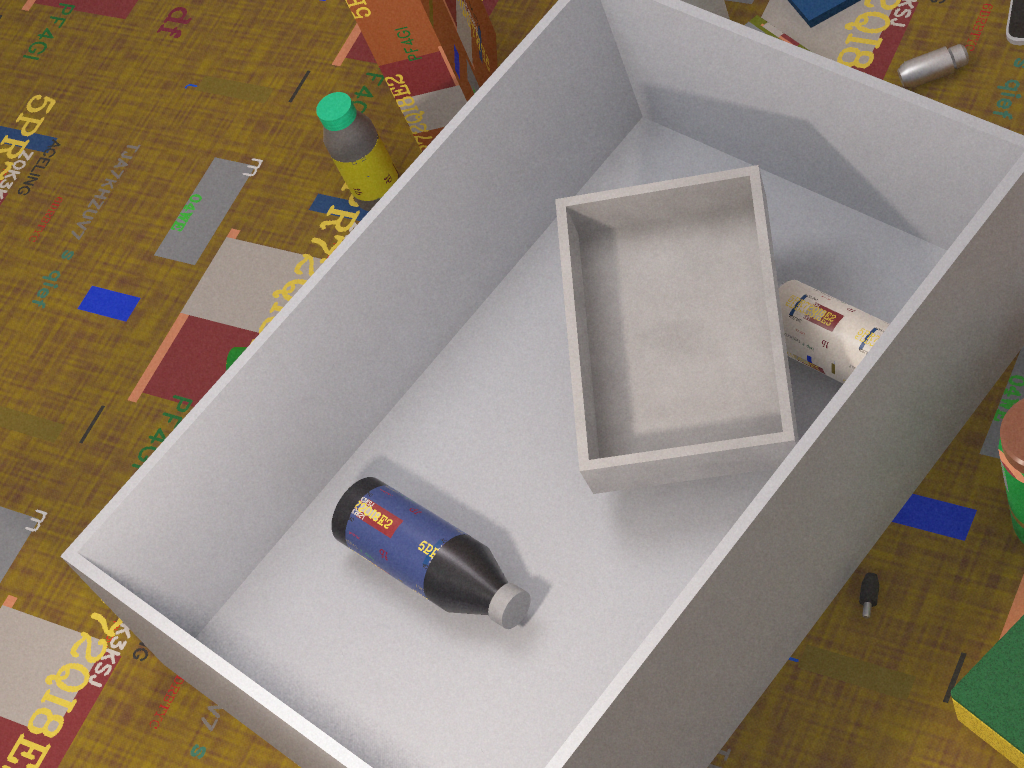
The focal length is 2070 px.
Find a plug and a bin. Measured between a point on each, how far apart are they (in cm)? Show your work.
Plug: at (932, 65), depth ≈ 163.2 cm
Bin: at (675, 331), depth ≈ 151.2 cm
Difference in the image plane ≈ 30.1 cm
Depth difference = 163.2 − 151.2 = 12.0 cm
Distance = √(difference in the image plane² + depth difference²) = √(30.1² + 12.0²) = 32.4 cm
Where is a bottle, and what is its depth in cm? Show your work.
Location: (356, 149)
Opposite edges: (334, 160), (379, 136)
Size in the image = √((379 − 334)² + (160 − 136)²) = 51 px
True size ≈ 4.2 cm
Distance from the camera = focal length × true size / size in the image = 2070 × 4.2 / 51 = 170.5 cm
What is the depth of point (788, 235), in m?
1.602
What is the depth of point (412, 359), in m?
1.613
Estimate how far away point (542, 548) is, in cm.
150.9
